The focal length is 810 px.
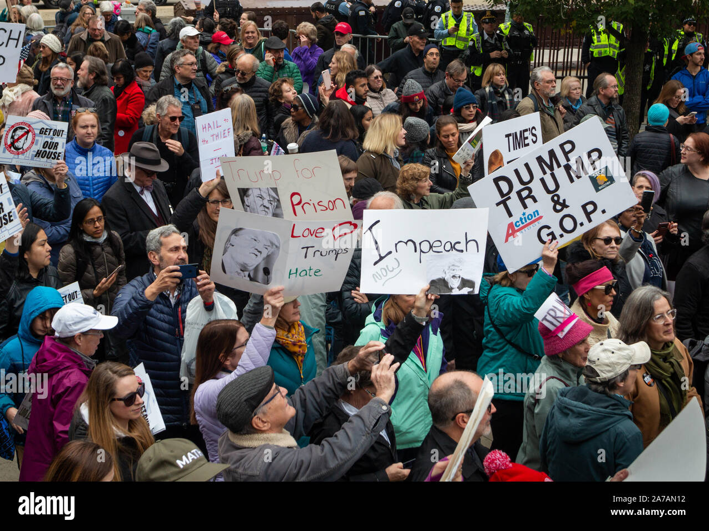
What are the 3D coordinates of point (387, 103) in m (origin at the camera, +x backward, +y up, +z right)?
(-10.76, 2.16, 0.43)

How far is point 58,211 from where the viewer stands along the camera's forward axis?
6879 millimetres

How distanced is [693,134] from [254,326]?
5.35 m

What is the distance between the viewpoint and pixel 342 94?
10.5 m

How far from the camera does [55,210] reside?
22.5ft

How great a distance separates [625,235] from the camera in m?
6.36

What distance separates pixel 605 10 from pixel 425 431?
8.79 m

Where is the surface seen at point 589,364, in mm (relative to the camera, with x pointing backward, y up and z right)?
(-4152, -507, 1199)

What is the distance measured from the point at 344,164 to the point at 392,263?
2389 millimetres

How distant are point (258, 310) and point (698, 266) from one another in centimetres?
329

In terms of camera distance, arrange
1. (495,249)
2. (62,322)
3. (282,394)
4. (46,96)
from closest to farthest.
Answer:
(282,394), (62,322), (495,249), (46,96)

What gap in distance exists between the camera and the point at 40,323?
16.8 ft

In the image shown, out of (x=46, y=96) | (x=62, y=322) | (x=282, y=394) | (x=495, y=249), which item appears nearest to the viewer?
(x=282, y=394)

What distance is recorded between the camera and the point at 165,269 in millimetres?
5067

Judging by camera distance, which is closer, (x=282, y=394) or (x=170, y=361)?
(x=282, y=394)

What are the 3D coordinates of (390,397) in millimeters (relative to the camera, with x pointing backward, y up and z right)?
(-4063, -664, 181)

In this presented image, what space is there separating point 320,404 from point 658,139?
640cm

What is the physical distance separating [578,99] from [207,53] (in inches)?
209

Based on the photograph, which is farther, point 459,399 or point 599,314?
point 599,314

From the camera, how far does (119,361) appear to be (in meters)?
6.18

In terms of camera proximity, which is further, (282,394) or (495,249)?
(495,249)

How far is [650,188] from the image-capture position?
7250mm

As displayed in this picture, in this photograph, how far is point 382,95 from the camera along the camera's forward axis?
10759 mm
